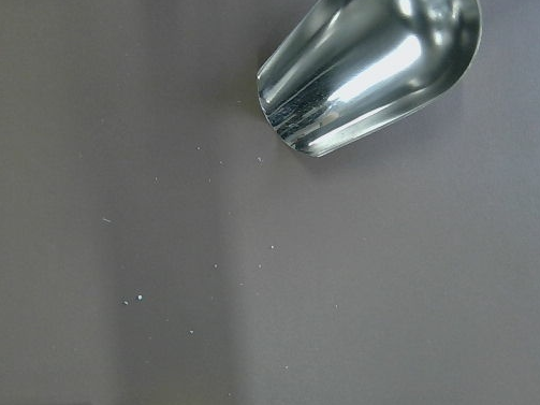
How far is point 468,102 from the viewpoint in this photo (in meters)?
0.338

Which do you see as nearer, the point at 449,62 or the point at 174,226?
the point at 449,62

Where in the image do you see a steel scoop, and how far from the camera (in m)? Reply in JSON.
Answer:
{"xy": [374, 49], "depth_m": 0.309}

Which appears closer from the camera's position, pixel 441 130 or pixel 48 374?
pixel 441 130

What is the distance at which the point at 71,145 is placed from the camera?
0.356 m

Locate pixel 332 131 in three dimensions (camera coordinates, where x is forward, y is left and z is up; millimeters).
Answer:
(325, -41, 47)

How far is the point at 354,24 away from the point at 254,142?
103 mm

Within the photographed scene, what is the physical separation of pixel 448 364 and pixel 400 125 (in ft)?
0.564

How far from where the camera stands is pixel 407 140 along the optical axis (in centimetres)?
34.3

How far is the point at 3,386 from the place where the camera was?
0.373 meters

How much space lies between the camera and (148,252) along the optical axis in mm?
359

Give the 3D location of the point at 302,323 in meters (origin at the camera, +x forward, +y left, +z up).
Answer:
(0.357, -0.023, -0.086)

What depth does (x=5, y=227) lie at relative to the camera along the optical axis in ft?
1.192

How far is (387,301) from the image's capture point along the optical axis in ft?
1.157

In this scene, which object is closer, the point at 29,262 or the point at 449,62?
the point at 449,62

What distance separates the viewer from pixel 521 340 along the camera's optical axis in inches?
13.77

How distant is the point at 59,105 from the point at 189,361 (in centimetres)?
20.6

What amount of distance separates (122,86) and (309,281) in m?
0.192
